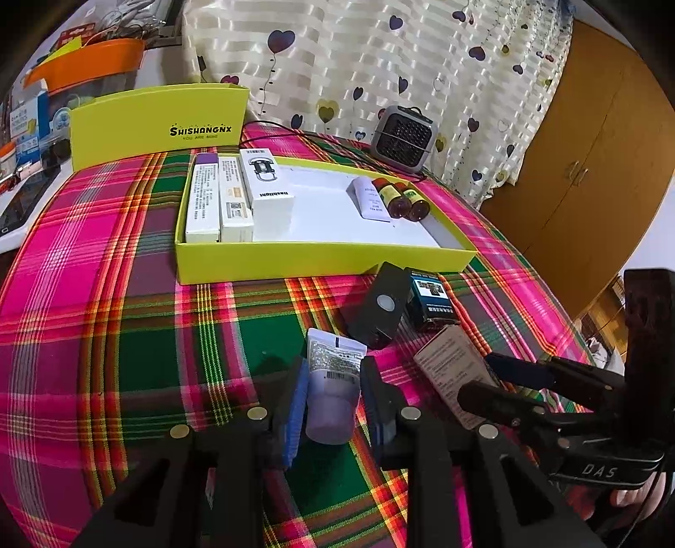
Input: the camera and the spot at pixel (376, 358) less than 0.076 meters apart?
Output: No
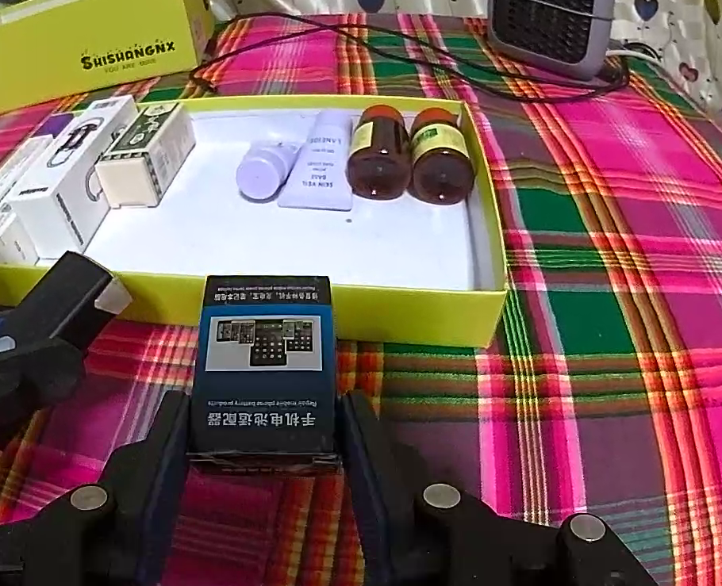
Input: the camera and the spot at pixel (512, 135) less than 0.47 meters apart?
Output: Yes
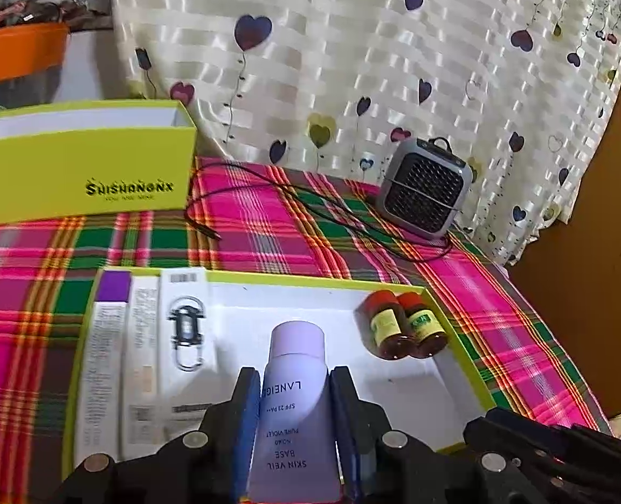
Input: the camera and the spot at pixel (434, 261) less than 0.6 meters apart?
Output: Yes
